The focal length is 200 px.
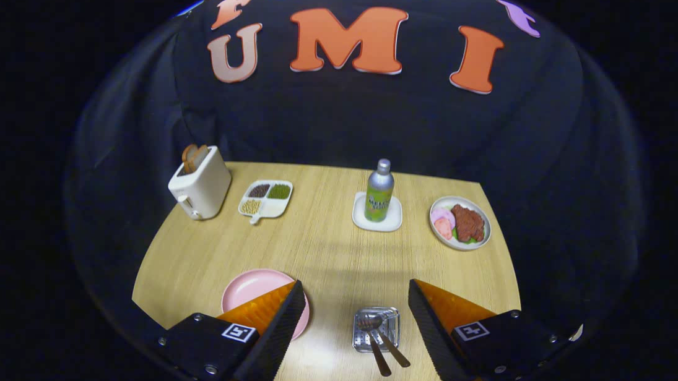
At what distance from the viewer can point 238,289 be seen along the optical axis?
0.357 m

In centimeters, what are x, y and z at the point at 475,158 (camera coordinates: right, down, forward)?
(49.9, -14.6, 61.9)

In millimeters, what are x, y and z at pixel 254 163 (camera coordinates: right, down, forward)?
(-328, -123, 738)

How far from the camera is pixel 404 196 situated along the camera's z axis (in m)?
0.586

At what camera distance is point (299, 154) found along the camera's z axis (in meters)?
0.788

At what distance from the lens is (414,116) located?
568 mm

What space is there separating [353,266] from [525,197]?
880mm

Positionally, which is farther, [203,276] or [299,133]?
[299,133]

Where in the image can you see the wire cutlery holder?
(386, 328)

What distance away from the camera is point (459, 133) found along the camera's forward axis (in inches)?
22.41

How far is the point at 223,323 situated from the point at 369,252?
417 mm

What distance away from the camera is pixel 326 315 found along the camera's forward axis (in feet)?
1.081

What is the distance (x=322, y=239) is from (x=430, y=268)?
0.887 feet

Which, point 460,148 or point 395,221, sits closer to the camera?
point 395,221

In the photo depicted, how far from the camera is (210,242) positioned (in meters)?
0.462

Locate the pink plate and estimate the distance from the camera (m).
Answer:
[253,288], 0.367 m

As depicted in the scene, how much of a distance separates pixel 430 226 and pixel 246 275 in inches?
18.91

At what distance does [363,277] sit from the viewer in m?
0.397

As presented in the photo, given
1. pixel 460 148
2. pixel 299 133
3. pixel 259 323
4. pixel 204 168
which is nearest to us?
pixel 259 323
